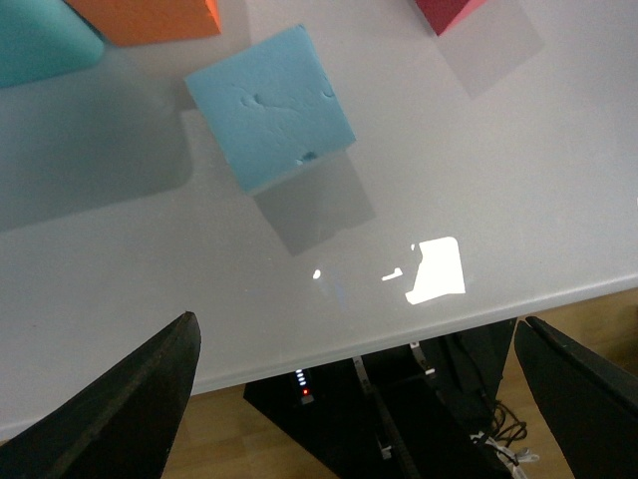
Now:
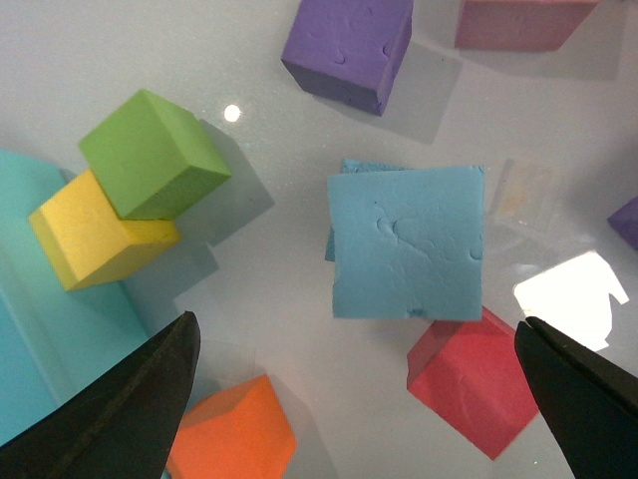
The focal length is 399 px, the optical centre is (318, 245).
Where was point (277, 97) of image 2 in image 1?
out of view
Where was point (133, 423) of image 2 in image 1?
on the gripper
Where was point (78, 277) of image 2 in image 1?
out of view
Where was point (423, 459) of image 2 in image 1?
[364, 89]
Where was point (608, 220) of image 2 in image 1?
out of view
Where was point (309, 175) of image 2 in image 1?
out of view
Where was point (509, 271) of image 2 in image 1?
out of view
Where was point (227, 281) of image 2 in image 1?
out of view
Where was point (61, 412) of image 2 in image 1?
on the gripper
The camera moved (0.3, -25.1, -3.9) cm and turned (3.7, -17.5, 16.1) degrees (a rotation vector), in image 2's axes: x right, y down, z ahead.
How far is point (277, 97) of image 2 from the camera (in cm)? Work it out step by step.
Same point in image 1: out of view, so can't triangulate
Depth: about 29.3 cm
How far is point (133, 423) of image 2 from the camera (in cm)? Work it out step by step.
Same point in image 1: it moves with the camera, so can't triangulate
Depth: about 7.2 cm
